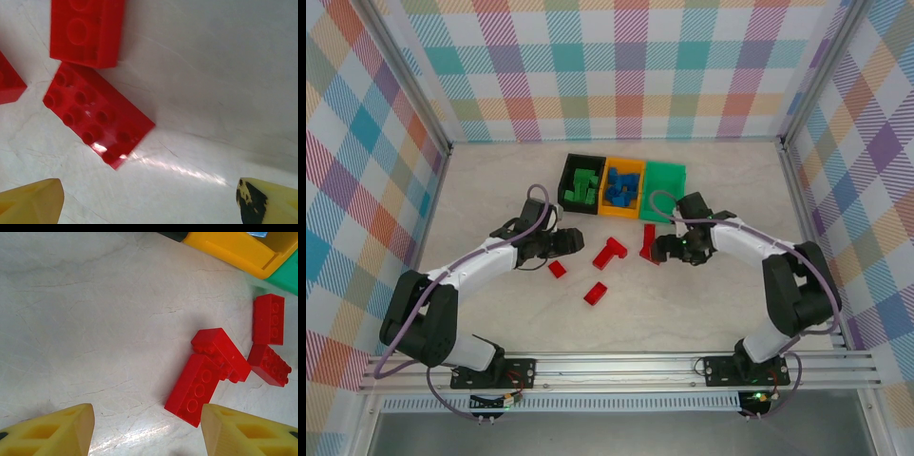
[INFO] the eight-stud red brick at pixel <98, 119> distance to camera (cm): 11
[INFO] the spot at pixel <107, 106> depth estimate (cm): 11
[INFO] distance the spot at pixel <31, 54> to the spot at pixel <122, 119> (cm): 9
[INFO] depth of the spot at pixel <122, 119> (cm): 10
